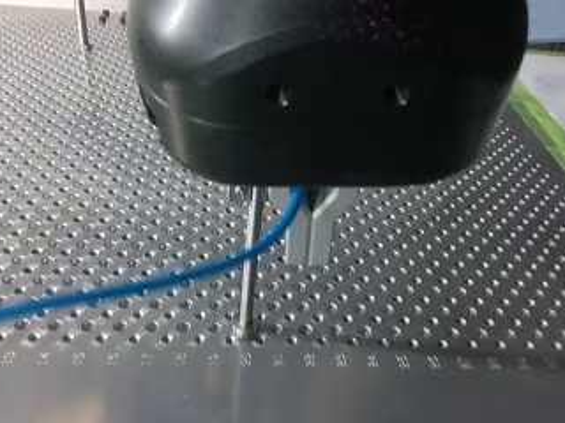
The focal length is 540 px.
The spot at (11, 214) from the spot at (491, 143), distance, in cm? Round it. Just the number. 49
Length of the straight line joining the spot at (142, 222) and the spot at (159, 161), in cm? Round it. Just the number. 10
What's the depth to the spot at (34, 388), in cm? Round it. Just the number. 30
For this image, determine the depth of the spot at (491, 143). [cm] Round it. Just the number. 60
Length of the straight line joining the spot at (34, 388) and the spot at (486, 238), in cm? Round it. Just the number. 36
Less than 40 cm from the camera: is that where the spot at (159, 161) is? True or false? false
